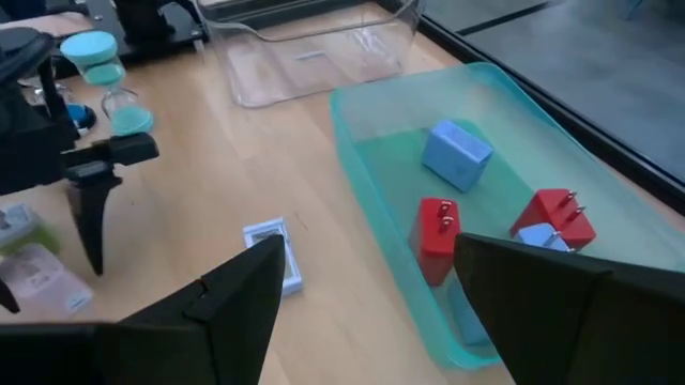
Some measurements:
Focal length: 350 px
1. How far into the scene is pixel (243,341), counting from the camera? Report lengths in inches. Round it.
3 inches
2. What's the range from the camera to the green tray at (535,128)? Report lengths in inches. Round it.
13 inches
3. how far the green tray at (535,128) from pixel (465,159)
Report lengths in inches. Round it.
3 inches
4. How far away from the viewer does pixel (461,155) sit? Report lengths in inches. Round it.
12 inches
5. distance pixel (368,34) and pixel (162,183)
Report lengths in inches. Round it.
11 inches
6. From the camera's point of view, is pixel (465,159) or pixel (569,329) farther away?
pixel (465,159)
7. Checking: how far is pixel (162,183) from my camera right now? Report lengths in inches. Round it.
13 inches
